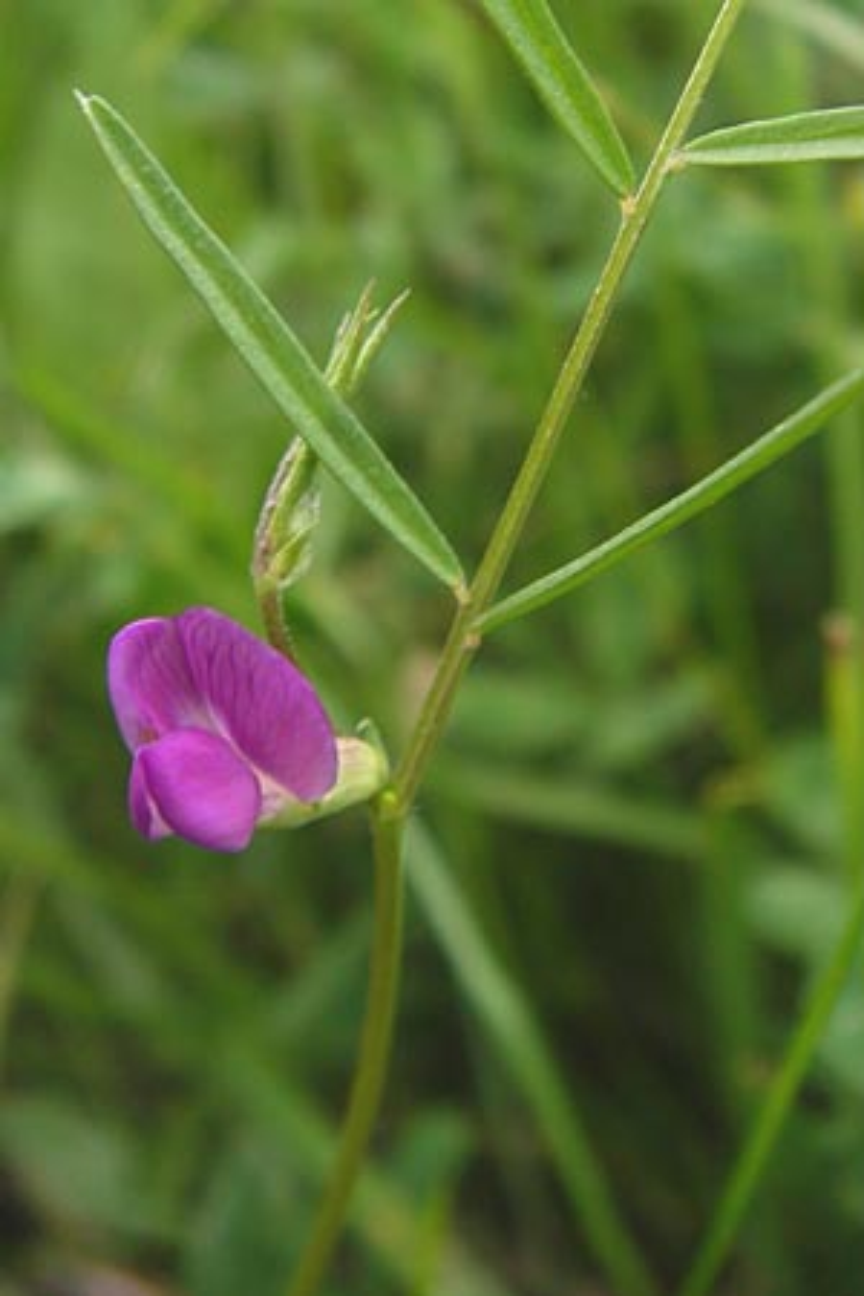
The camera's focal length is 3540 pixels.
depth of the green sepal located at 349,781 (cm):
19.0
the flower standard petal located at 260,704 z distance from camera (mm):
187
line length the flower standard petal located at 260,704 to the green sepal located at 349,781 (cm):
0.7
